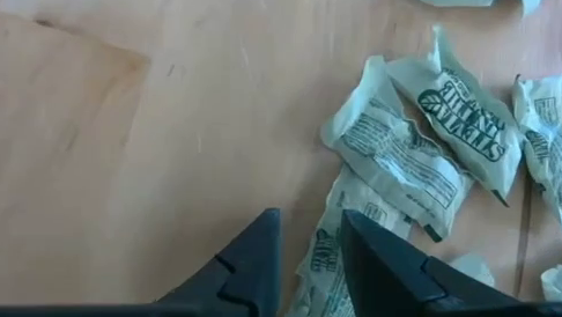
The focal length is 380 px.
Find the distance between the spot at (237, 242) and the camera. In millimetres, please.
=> Approximately 83 mm.
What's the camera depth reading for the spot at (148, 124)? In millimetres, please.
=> Approximately 107 mm.
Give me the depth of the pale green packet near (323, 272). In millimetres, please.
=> Approximately 108 mm.
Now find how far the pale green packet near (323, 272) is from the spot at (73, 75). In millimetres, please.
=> Approximately 89 mm.
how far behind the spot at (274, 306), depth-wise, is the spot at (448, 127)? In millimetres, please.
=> Approximately 35 mm.
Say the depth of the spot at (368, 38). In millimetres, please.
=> Approximately 126 mm.
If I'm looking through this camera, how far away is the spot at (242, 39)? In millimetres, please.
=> Approximately 117 mm.
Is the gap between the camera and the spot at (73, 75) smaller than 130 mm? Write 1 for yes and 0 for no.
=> 1
